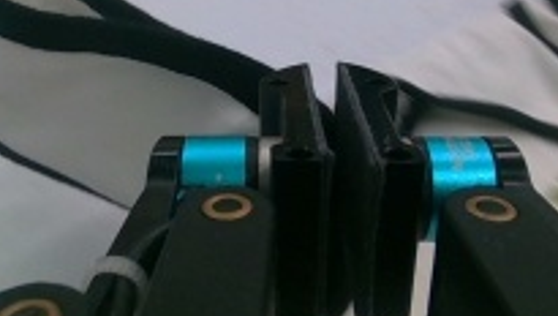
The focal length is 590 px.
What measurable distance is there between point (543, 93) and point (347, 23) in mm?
94

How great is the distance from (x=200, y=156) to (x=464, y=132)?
169mm

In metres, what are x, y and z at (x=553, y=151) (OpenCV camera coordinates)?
(0.109, -0.003, 0.237)

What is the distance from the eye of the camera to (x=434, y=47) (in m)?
0.282

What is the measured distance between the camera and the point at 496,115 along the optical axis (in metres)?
0.244

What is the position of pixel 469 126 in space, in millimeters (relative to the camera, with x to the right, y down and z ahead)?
(76, -13, 237)

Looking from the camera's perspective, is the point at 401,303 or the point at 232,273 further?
the point at 401,303

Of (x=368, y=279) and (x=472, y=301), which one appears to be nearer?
(x=472, y=301)

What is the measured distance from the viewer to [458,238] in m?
0.071

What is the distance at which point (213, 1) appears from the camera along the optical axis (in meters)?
0.272

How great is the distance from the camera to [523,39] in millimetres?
296

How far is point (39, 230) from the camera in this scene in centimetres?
16.6

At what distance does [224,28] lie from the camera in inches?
10.10

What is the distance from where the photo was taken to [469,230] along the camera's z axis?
0.071m

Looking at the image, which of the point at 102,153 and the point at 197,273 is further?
the point at 102,153

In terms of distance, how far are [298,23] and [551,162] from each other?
123 millimetres

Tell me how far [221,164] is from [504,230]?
1.59 inches

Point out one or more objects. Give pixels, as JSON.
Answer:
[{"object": "black-edged strap", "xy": [88, 58]}]
